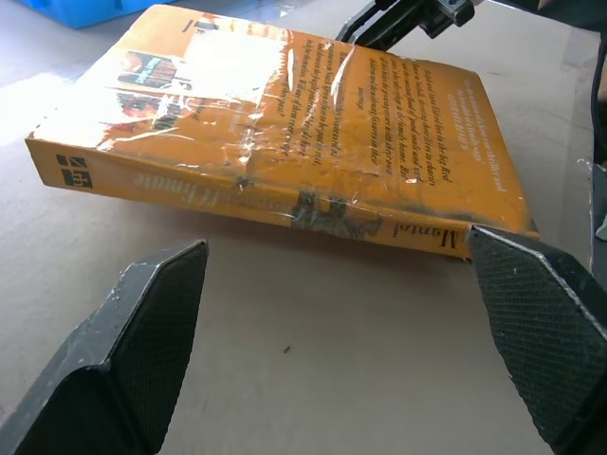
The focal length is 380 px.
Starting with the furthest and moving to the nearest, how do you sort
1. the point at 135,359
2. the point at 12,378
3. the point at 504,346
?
the point at 12,378
the point at 504,346
the point at 135,359

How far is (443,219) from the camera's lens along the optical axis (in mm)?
162

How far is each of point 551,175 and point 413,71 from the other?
0.13 m

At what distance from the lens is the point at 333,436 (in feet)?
0.46

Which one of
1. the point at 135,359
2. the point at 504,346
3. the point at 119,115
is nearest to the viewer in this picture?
the point at 135,359

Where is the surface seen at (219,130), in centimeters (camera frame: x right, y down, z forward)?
(-3.9, -4.6, 17.3)

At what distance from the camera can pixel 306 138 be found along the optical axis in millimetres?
181

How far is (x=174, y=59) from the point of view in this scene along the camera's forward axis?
20.5 cm

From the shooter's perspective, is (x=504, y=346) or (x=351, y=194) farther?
(x=351, y=194)

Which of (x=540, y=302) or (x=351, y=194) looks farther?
(x=351, y=194)

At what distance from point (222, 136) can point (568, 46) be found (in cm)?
52.6

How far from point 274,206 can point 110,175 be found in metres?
0.07

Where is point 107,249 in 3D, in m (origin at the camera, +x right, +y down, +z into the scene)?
(-0.094, 0.010, 0.178)

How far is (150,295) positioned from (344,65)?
208 mm

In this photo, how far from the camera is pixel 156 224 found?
7.53 inches

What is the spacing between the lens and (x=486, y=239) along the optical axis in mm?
94

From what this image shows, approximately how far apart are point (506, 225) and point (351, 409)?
105 millimetres

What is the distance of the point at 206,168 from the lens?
0.16 meters

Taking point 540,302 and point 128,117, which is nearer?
point 540,302

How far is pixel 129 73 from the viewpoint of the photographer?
7.42 inches

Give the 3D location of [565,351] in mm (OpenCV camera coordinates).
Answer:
(46, 22, 65)

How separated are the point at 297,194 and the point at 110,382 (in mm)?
109

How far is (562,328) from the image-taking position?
0.216 ft
